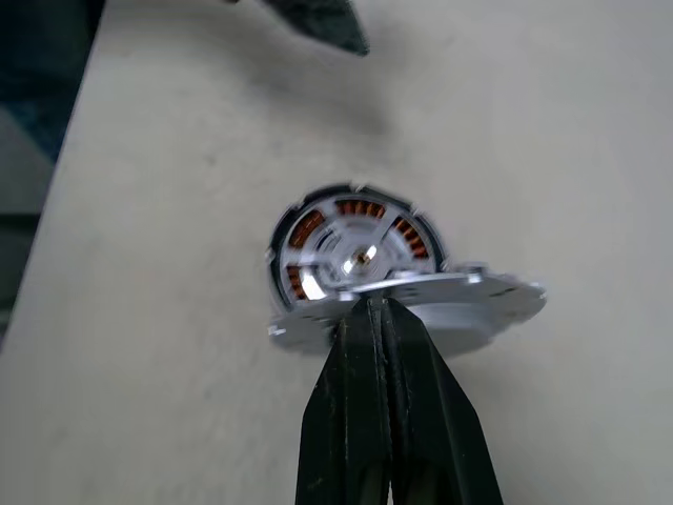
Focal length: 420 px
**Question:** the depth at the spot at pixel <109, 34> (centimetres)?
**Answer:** 27.1cm.

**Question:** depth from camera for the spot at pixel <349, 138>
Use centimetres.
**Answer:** 25.7cm.

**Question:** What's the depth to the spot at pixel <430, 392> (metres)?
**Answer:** 0.068m.

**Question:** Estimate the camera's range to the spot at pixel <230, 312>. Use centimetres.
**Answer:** 19.8cm.

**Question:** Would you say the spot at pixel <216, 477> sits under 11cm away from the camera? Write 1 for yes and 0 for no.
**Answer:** 0

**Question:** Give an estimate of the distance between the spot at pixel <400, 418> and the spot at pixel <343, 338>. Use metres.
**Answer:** 0.018m.

